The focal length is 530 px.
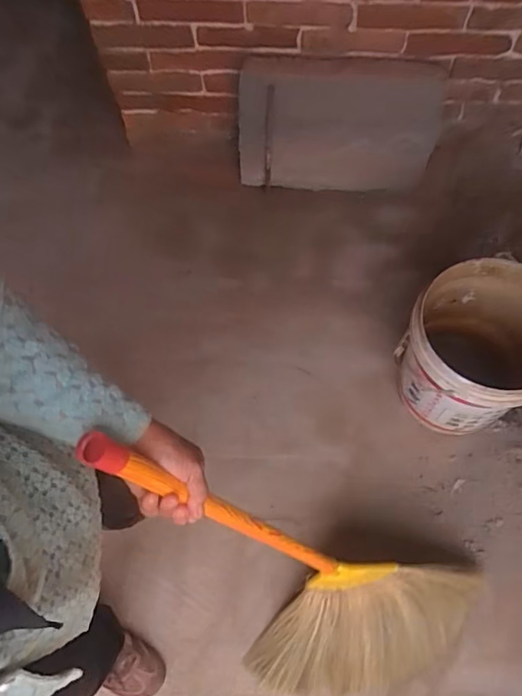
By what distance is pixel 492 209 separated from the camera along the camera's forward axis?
1236mm

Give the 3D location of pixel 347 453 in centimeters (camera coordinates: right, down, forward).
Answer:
(19.2, 23.4, 115.3)

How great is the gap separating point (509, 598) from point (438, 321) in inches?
22.94

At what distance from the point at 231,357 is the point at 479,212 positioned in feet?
2.24

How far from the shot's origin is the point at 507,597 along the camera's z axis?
102.9 centimetres

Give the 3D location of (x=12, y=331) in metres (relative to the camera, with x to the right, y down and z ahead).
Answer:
(-0.190, -0.013, 0.407)

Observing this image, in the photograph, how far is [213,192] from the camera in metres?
1.35

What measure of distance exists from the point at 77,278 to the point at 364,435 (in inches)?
31.10

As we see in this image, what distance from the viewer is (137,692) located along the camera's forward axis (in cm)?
98.3

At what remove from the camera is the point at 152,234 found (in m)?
1.39

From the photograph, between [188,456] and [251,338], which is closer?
[188,456]

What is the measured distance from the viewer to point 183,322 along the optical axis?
4.164ft

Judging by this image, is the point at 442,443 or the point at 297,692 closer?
the point at 297,692

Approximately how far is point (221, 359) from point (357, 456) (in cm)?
38.1

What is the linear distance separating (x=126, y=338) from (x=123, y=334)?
0.01 m

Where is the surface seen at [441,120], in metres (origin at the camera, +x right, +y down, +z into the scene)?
(0.397, -0.499, 1.160)

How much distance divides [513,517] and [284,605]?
0.51m

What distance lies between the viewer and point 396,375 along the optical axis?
117.2 centimetres

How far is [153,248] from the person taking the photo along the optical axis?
1.38 meters

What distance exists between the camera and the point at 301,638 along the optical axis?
1.01 m

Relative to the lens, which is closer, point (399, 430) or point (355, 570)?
point (355, 570)

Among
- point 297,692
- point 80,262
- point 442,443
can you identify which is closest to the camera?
point 297,692

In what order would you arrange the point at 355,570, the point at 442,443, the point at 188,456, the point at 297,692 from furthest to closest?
the point at 442,443
the point at 297,692
the point at 355,570
the point at 188,456
